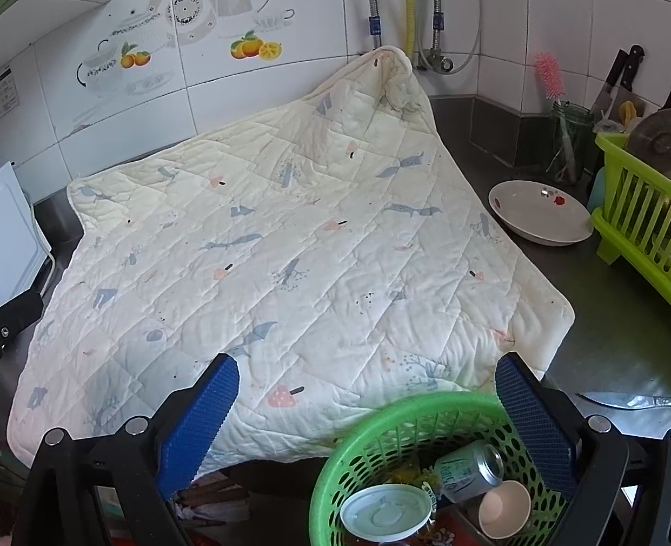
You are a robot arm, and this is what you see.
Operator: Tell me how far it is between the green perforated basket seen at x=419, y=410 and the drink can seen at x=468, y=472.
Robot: 95 millimetres
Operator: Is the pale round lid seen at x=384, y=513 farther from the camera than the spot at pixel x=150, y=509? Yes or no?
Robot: yes
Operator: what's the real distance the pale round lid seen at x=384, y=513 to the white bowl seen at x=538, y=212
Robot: 503 millimetres
